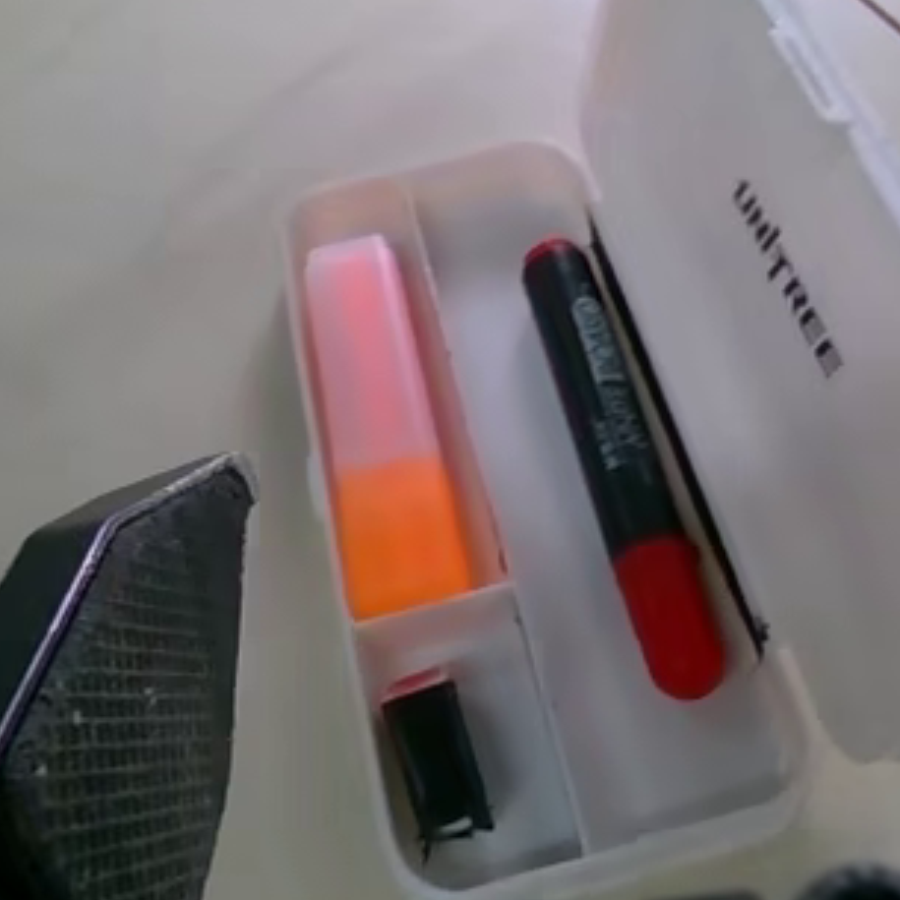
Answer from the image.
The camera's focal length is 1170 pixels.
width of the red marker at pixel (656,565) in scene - 1.7 cm.
